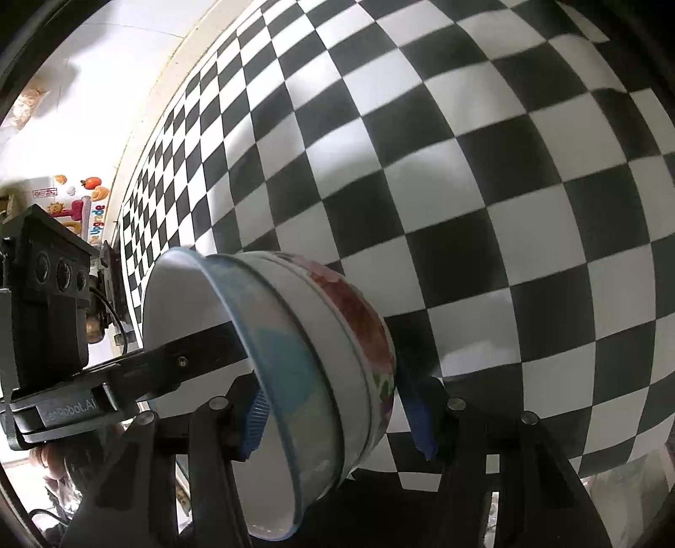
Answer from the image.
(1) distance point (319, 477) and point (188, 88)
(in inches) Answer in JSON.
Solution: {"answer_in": 17.3}
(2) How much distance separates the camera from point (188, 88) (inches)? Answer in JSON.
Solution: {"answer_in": 9.8}
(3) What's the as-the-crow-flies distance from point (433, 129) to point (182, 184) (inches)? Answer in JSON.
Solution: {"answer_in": 11.1}
